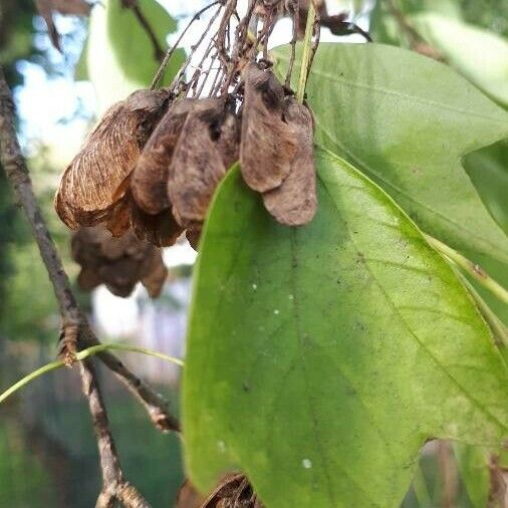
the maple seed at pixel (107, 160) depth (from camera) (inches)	8.7
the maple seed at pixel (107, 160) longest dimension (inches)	1.1
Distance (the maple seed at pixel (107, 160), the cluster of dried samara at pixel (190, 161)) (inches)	1.1
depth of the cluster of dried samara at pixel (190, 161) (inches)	7.8
